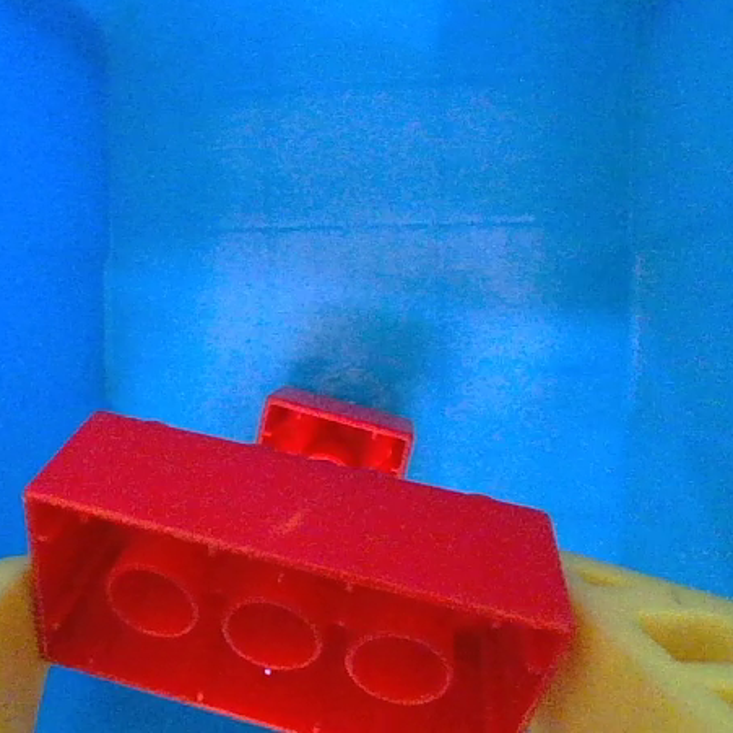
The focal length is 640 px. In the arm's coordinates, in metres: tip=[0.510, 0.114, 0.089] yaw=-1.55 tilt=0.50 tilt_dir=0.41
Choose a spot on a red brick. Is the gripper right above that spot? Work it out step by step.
Red brick: at (294, 563)
Spot straight below the gripper: (280, 583)
Gap right in the image ≈ 0.006 m
Gap up in the image ≈ 0.011 m
Image right, in the arm's axes = (cos(yaw), sin(yaw)) = (cos(-1.55), sin(-1.55)) = (0.021, -1.000)
Image up, in the arm's axes = (-sin(yaw), cos(yaw)) = (1.000, 0.021)
Move = gap right × image right + gap up × image up = 0.006 × (0.021, -1.000) + 0.011 × (1.000, 0.021) = (0.011, -0.006) m
Target = tip + move = (0.510, 0.114) + (0.011, -0.006) = (0.521, 0.108) m
Length of the move = √(0.011² + (-0.006)²) = 0.013 m
Lined up (within 0.02 m)? 0.013 < 0.02, so yes
